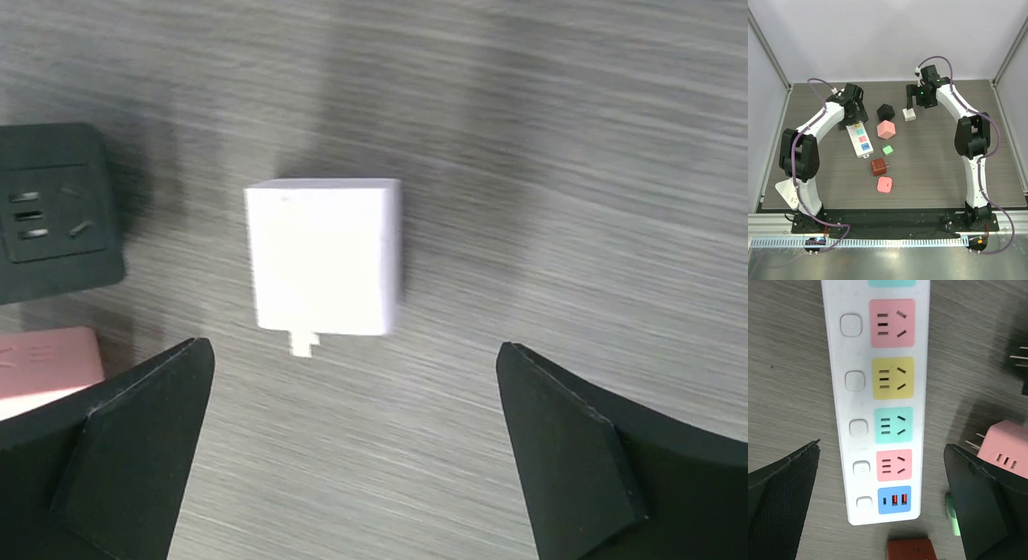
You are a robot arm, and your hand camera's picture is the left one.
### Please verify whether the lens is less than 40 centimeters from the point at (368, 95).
yes

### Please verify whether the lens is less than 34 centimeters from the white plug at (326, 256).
yes

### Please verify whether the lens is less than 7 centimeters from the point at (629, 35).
no

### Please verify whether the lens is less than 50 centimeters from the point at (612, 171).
yes

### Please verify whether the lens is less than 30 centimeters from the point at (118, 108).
yes

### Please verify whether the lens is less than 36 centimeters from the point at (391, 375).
yes

